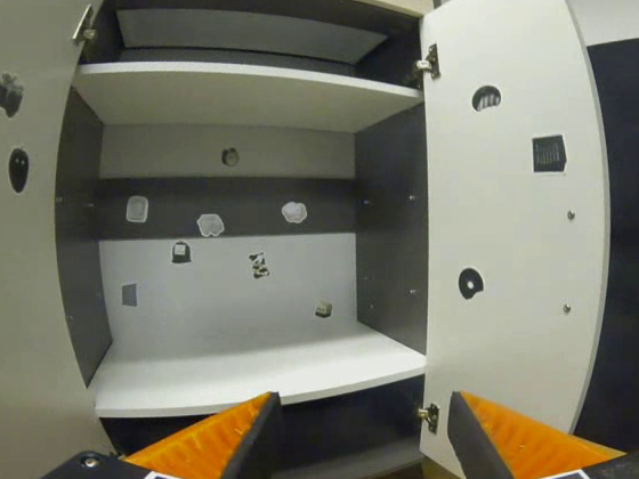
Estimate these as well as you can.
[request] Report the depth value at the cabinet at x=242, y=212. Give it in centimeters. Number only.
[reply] 65.3
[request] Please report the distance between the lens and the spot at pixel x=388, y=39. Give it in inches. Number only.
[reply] 22.2
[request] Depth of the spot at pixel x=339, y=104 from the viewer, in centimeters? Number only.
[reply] 53.3
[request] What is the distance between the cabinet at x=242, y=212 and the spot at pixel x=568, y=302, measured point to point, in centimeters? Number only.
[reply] 54.3
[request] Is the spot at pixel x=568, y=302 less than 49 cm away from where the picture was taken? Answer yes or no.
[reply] Yes.
